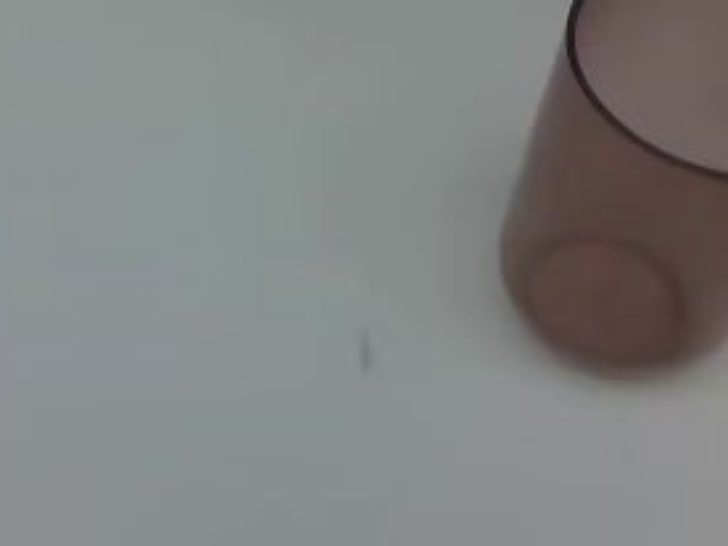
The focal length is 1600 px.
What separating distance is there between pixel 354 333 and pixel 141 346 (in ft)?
0.193

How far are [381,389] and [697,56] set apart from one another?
119 millimetres

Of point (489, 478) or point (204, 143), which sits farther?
point (204, 143)

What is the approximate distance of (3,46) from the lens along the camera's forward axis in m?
0.487

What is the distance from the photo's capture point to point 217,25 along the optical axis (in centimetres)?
50.3

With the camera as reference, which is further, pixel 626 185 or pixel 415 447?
pixel 415 447

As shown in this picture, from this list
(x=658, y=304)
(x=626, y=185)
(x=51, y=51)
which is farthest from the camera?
(x=51, y=51)

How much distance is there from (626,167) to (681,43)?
0.058 meters

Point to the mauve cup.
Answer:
[697,156]

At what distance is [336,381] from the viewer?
1.432 ft

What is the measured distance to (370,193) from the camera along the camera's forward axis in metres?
0.473

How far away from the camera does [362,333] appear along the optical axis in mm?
446

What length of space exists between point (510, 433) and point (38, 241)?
0.459 feet

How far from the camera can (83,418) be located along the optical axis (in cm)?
41.9

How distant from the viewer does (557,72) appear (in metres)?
0.391

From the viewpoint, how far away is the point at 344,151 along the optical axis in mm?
481

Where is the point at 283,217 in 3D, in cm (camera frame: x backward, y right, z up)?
(-46.4, -2.3, 1.6)

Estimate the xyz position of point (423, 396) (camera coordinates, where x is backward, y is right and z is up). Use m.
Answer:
(-0.437, 0.016, -0.033)
